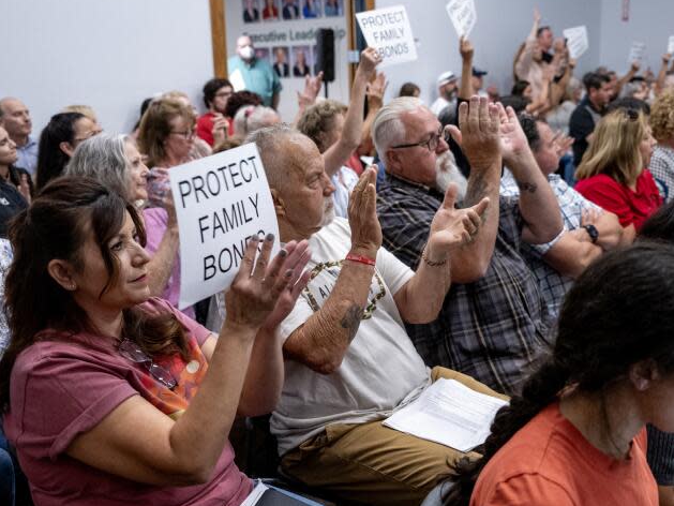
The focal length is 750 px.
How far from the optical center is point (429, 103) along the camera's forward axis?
8436 mm

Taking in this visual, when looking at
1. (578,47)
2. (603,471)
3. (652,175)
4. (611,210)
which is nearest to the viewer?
(603,471)

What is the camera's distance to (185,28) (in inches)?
219

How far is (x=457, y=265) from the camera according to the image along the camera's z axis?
7.77 feet

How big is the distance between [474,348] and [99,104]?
11.8 feet

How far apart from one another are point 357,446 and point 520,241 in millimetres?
1276

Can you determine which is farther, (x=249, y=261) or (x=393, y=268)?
(x=393, y=268)

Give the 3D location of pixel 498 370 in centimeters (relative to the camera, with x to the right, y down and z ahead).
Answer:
(52, 38, 241)

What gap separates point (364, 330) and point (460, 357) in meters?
0.49

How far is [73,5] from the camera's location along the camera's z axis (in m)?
4.84

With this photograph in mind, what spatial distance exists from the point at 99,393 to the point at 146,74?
440 centimetres

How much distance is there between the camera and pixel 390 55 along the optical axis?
4447 mm

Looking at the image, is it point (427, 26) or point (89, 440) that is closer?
point (89, 440)

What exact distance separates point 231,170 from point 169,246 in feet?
2.99

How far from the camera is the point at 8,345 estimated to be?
4.91 feet

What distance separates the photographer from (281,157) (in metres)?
2.15

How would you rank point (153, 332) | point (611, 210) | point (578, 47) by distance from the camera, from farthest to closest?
point (578, 47) → point (611, 210) → point (153, 332)

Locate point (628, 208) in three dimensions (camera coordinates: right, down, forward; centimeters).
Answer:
(139, -21, 363)

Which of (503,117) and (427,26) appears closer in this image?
(503,117)

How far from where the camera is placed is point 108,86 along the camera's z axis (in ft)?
16.8

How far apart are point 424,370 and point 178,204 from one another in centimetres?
107

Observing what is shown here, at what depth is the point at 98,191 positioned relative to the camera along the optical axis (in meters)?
1.52

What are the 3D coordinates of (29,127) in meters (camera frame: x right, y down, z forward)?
(-1.85, -0.76, 4.51)
